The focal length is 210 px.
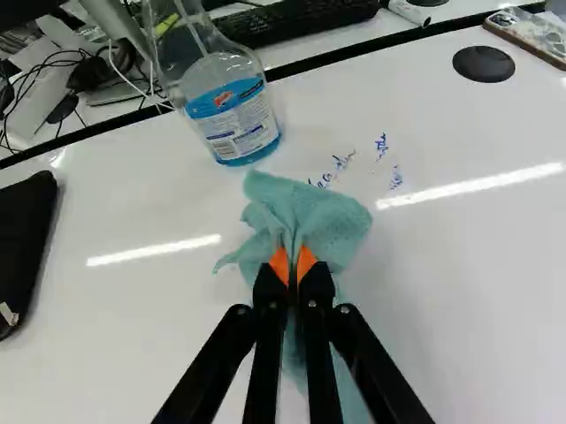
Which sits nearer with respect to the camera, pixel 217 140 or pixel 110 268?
pixel 217 140

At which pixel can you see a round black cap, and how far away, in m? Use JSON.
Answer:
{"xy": [485, 64], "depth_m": 0.320}

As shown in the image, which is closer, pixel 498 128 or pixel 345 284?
pixel 345 284

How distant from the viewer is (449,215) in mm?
249

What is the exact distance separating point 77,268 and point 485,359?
20.41 inches

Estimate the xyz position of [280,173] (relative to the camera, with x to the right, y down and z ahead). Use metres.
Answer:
(-0.015, -0.069, 0.310)

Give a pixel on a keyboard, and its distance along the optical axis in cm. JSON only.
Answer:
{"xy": [297, 18], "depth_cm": 39.1}

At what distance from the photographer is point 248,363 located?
21.9cm

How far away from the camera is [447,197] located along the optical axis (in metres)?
0.257

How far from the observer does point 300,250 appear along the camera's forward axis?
15.0 centimetres

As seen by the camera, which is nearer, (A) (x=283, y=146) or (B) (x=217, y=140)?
(B) (x=217, y=140)

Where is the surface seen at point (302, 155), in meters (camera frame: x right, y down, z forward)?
(0.017, -0.098, 0.316)

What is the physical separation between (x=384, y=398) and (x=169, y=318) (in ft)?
0.854

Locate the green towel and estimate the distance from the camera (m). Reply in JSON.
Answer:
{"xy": [323, 217], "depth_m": 0.160}

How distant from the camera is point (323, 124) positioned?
0.331m

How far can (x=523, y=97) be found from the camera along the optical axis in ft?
0.950

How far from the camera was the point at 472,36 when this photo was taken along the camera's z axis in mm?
349

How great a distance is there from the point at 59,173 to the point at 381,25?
67.8 centimetres

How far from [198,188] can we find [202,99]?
0.449 feet

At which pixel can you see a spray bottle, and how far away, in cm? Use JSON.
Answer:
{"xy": [232, 109], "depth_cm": 24.2}

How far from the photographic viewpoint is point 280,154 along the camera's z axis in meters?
0.323
